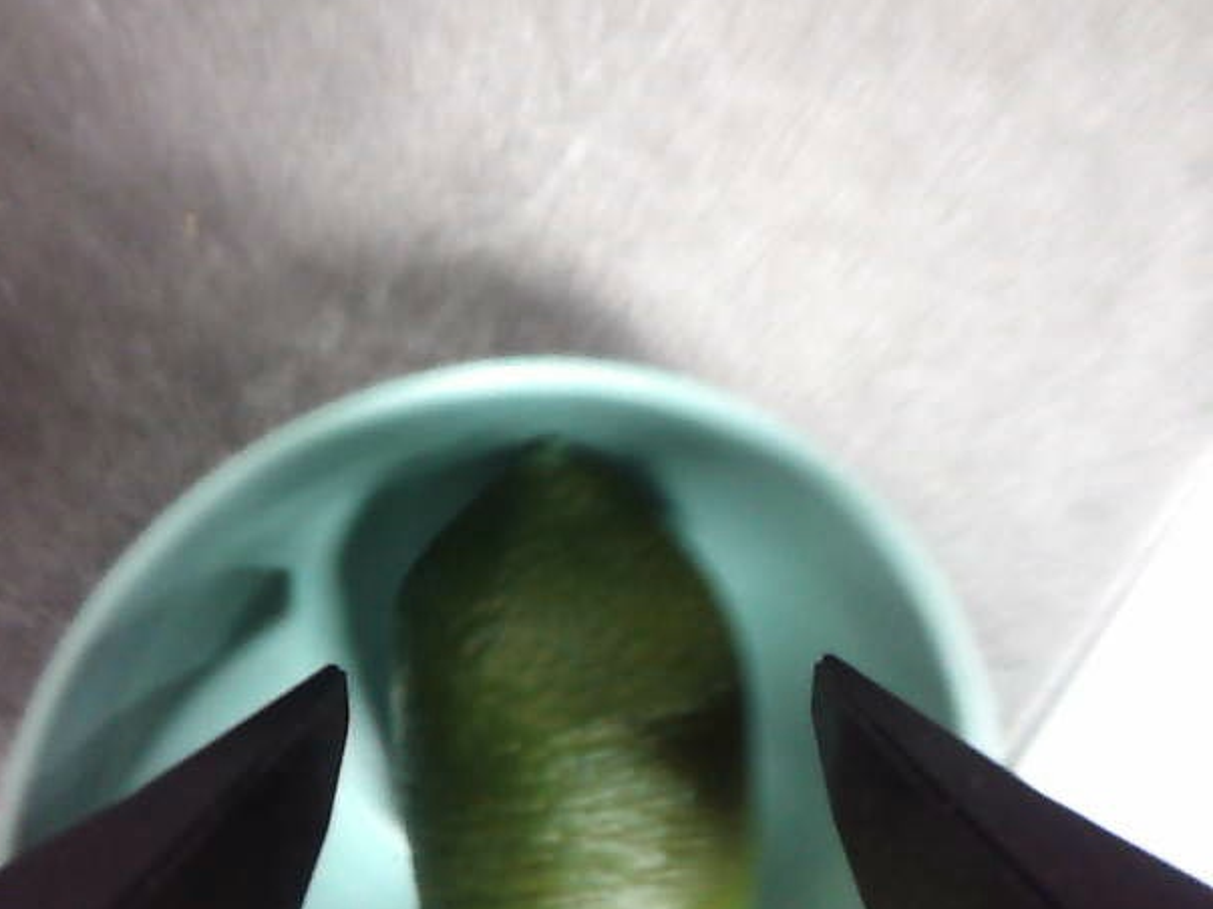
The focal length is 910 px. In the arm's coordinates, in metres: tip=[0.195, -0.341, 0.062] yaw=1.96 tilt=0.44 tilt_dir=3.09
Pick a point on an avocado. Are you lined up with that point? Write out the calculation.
Avocado: at (570, 731)
Where the gripper would land: (591, 687)
Error right in the picture ≈ -0.005 m
Error up in the picture ≈ -0.003 m
Picture right, in the arm's axes = (cos(yaw), sin(yaw)) = (cos(1.96), sin(1.96)) = (-0.379, 0.925)
Picture up, in the arm's axes = (-sin(yaw), cos(yaw)) = (-0.925, -0.379)
Move = error right × picture right + error up × picture up = -0.005 × (-0.379, 0.925) + (-0.003) × (-0.925, -0.379) = (0.005, -0.003) m
Goal = tip + move = (0.195, -0.341) + (0.005, -0.003) = (0.200, -0.344) m
Length of the move = √(0.005² + (-0.003)²) = 0.006 m
Lined up (within 0.02 m)? 0.006 < 0.02, so yes
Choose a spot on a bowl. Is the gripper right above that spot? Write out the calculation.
Bowl: at (831, 507)
Where the gripper would land: (591, 687)
Error right in the picture ≈ 0.032 m
Error up in the picture ≈ 0.023 m
Picture right, in the arm's axes = (cos(yaw), sin(yaw)) = (cos(1.96), sin(1.96)) = (-0.379, 0.925)
Picture up, in the arm's axes = (-sin(yaw), cos(yaw)) = (-0.925, -0.379)
Move = error right × picture right + error up × picture up = 0.032 × (-0.379, 0.925) + 0.023 × (-0.925, -0.379) = (-0.033, 0.021) m
Goal = tip + move = (0.195, -0.341) + (-0.033, 0.021) = (0.162, -0.320) m
Length of the move = √((-0.033)² + 0.021²) = 0.039 m
Lined up (within 0.02 m)? 0.039 ≥ 0.02, so no
